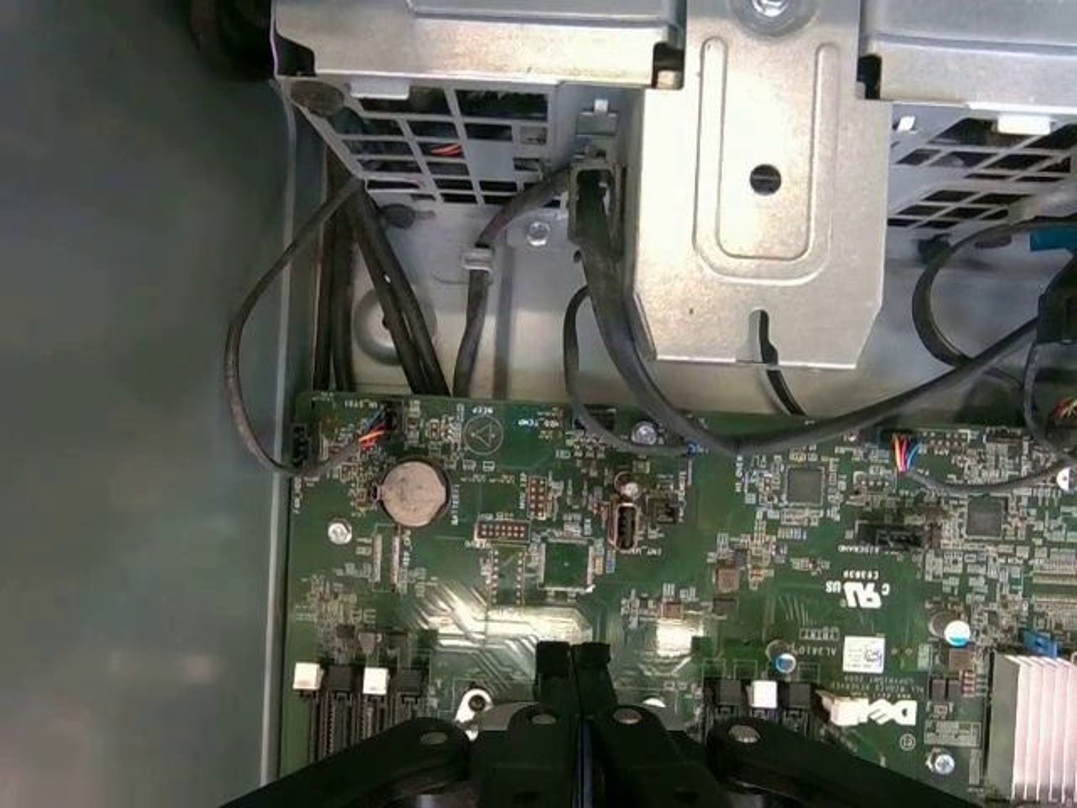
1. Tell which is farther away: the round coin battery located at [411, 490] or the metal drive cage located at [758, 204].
It's the round coin battery.
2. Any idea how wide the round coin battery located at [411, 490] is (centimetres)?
About 2 cm, judging by the image.
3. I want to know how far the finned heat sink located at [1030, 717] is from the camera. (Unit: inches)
It's about 8 in away.
